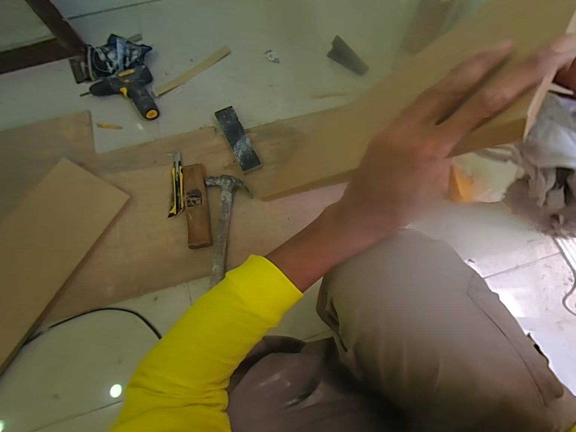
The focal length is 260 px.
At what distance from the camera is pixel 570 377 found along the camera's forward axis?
601mm

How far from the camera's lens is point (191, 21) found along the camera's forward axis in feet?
3.202

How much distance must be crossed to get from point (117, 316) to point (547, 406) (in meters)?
0.739

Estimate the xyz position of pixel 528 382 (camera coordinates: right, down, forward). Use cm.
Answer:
(24.4, 16.9, 26.1)

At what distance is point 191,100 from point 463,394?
911 millimetres

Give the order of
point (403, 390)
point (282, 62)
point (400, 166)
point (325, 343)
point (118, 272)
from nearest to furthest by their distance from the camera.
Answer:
point (400, 166), point (403, 390), point (325, 343), point (118, 272), point (282, 62)

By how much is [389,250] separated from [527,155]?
0.490ft

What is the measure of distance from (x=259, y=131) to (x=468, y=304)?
26.38 inches

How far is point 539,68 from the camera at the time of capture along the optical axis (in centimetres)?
16.3

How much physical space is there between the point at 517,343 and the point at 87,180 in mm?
1120

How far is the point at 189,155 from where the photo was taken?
2.483 ft

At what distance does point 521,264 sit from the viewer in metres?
0.657

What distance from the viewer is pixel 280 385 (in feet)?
0.952

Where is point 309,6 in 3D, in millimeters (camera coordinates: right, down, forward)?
(83, -820, 1011)

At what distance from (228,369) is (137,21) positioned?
1231mm

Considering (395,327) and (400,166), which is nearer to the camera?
(400,166)

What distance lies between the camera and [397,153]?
214mm

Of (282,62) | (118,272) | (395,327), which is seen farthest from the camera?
(282,62)

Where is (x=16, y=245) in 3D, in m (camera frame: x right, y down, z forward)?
(-0.478, 0.052, 0.454)

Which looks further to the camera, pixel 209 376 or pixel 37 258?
pixel 37 258

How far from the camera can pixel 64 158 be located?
778mm

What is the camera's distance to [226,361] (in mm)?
241

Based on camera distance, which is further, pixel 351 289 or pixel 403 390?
pixel 403 390
